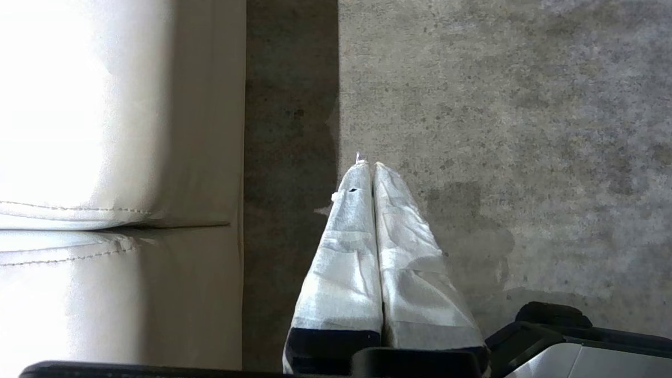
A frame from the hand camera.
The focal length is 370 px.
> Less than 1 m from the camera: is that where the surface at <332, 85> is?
yes
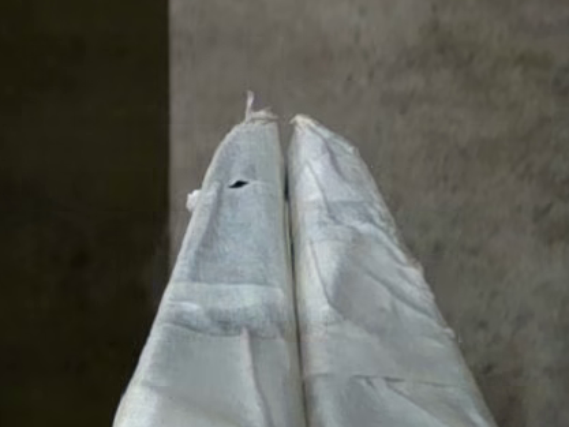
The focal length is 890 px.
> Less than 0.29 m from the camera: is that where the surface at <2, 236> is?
no
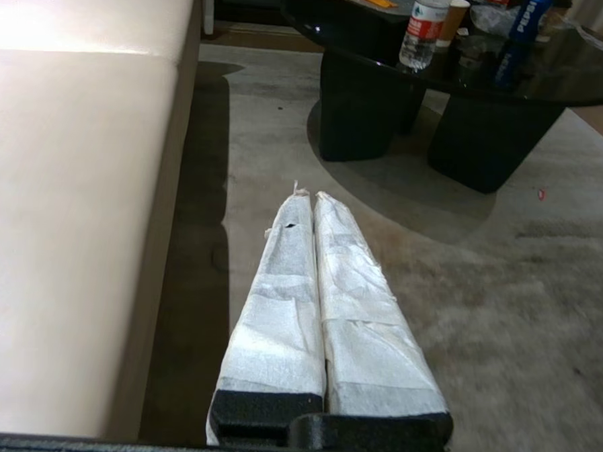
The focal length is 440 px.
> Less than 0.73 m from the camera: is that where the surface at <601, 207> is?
no
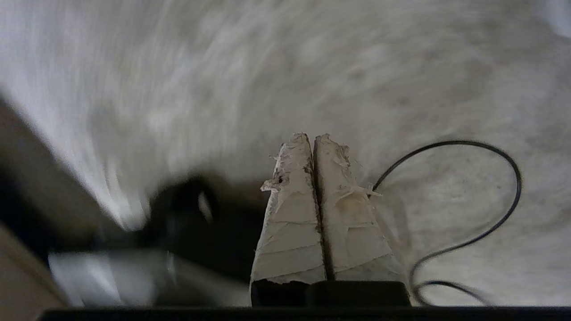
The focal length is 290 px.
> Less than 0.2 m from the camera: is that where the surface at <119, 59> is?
no
